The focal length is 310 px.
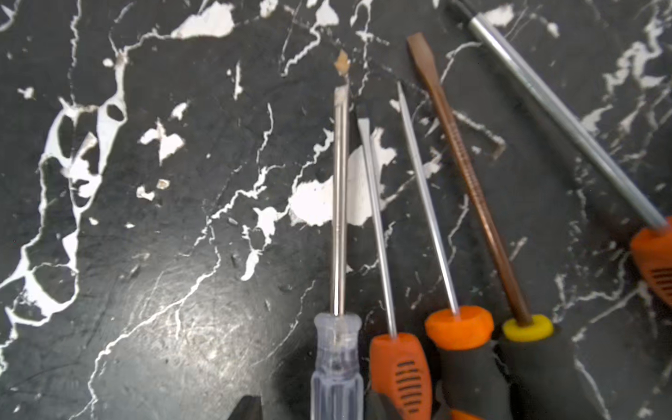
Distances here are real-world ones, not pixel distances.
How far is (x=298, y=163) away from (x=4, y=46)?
119 millimetres

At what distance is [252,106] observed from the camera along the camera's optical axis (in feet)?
0.38

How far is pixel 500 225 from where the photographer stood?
115mm

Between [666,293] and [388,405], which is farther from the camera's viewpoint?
[666,293]

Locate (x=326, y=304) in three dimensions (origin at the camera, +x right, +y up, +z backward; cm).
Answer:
(-0.4, -3.2, -11.1)

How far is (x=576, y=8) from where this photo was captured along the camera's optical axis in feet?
0.40

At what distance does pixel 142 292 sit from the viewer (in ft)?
0.36

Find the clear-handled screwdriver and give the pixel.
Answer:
(337,360)

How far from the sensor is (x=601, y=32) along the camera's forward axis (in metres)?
0.12

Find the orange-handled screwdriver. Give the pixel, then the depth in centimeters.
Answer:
[402,370], 9.6 centimeters

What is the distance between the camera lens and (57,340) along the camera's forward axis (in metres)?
0.11

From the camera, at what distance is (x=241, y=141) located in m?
0.11

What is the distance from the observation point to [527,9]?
4.77 inches

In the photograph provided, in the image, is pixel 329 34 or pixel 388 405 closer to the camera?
pixel 388 405

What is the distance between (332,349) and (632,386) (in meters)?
0.11

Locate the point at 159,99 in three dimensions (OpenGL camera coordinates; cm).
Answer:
(-6.6, 3.8, -11.4)

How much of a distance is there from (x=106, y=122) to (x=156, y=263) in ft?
0.17

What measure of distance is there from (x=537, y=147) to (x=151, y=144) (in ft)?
0.46
